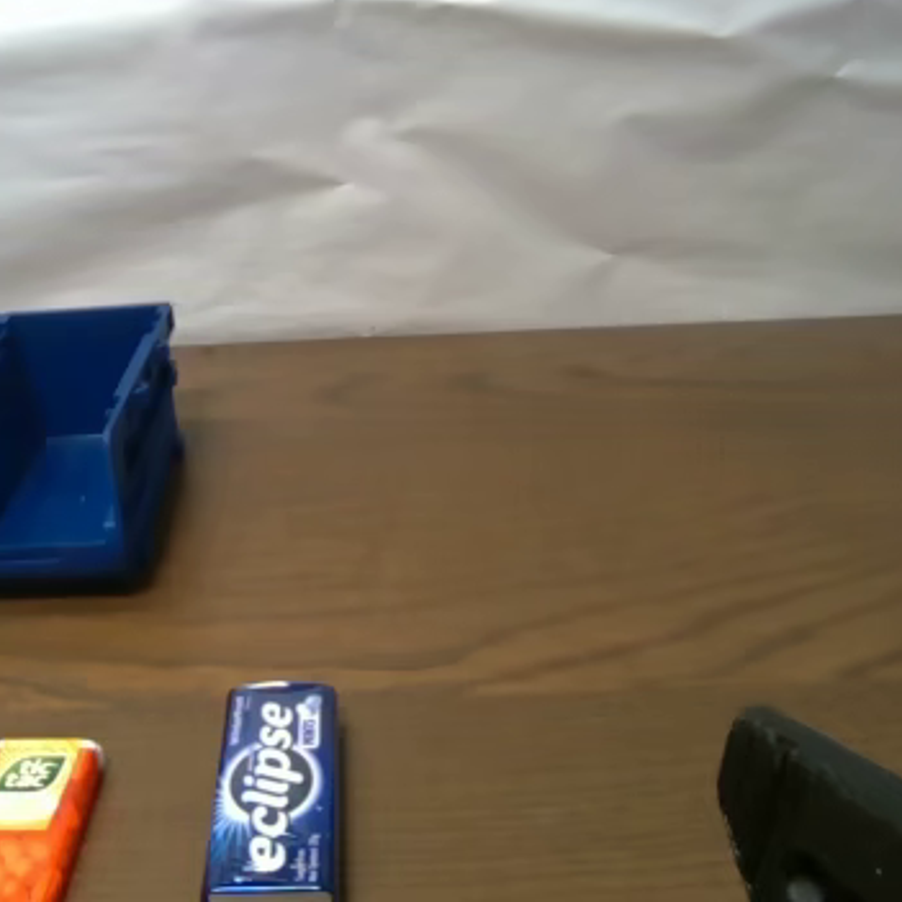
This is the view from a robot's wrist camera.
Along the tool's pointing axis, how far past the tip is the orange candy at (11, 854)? roughly 8.9 centimetres
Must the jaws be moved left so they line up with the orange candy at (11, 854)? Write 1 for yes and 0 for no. 1
